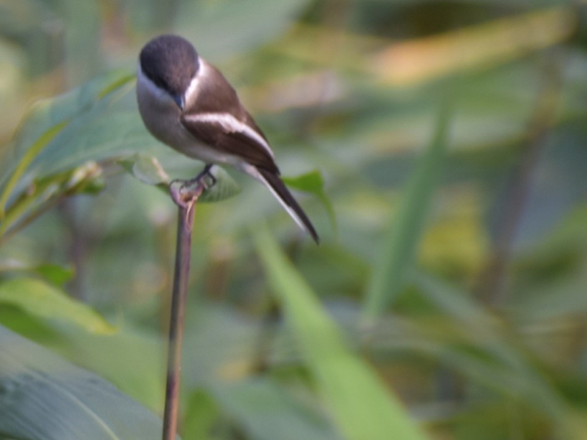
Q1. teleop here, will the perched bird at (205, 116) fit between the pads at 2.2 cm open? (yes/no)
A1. No.

